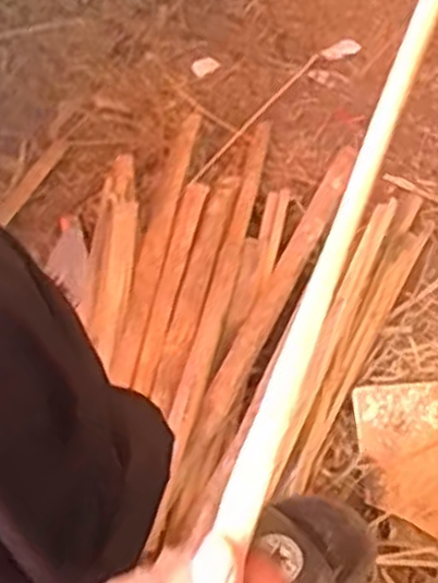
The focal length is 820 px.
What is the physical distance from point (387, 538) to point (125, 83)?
60.7 cm

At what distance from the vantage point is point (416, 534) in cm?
71.3

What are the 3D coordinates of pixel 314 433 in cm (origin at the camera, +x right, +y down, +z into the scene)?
(8.9, 13.0, 75.9)

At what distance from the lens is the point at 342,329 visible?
786mm

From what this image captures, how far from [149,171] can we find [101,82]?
0.479 feet

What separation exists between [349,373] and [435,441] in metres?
0.102

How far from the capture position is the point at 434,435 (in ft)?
2.463

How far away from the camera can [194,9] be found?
3.438 feet

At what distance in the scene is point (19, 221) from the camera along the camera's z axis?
3.055 feet

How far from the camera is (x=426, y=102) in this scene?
948mm

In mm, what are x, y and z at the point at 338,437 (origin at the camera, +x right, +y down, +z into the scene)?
(113, 137, 770)

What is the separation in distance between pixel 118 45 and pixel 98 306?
14.48 inches

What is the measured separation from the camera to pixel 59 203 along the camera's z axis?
94.7 centimetres

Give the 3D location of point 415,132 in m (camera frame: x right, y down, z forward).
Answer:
(0.227, -0.184, 0.930)

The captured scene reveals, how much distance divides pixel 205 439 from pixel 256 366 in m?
0.085

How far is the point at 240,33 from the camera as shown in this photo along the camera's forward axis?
3.380ft

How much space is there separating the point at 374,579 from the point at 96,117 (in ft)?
1.949

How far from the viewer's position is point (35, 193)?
0.934 meters
